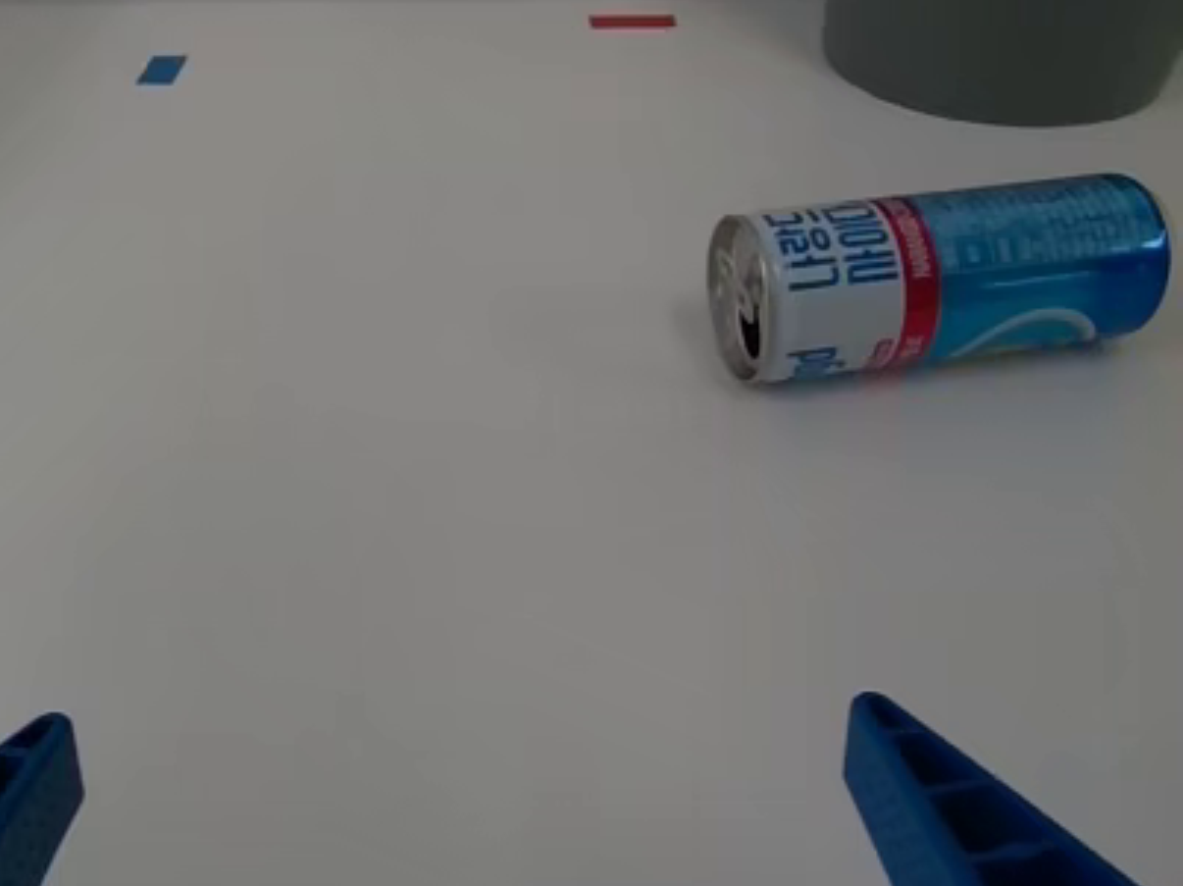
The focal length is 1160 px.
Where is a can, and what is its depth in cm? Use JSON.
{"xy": [943, 281], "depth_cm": 33.8}
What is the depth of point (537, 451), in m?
0.344
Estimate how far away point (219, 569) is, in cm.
31.0
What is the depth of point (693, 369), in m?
0.372
